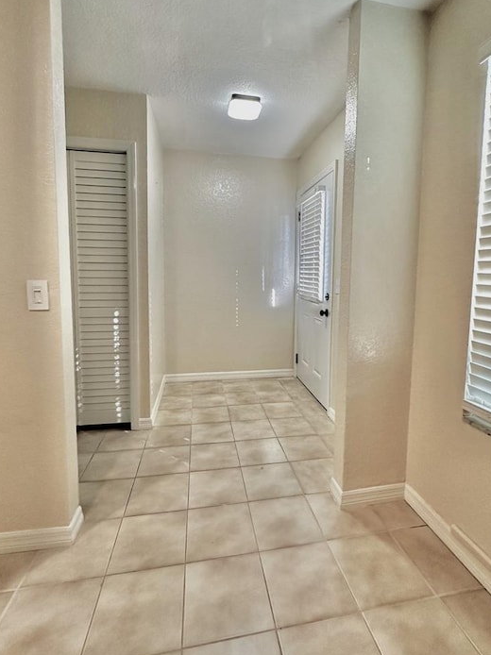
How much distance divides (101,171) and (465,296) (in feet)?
8.07

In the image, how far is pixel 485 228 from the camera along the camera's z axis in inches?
49.6

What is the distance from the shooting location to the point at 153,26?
1.63 meters

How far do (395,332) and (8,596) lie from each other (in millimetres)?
1985

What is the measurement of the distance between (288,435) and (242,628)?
1.41m

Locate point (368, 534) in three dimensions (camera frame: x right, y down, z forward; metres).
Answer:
(0.59, 0.98, 1.66)

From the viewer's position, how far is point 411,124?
1.55 metres

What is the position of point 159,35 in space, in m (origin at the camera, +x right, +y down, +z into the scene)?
(-0.47, -1.59, 1.69)

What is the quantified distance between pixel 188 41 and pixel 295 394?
9.55ft

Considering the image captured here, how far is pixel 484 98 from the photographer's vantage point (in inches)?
48.2

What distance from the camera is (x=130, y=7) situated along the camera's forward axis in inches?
59.7

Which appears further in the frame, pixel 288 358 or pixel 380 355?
pixel 288 358

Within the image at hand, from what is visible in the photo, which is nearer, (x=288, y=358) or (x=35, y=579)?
(x=35, y=579)

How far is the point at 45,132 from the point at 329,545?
2.17m

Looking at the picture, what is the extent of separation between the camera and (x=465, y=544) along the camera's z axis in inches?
58.1

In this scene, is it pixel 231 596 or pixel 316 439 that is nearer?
pixel 231 596

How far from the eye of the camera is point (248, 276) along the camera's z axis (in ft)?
12.0

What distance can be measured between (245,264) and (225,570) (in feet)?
8.99

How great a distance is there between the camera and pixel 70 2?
1.51m

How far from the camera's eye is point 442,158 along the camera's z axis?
1467 millimetres

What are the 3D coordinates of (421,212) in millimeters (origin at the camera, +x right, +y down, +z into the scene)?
(904, -591, 1623)

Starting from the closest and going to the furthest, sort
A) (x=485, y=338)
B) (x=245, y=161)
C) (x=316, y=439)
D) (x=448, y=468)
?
(x=485, y=338)
(x=448, y=468)
(x=316, y=439)
(x=245, y=161)

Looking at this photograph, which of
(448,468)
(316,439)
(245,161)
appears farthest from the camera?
(245,161)
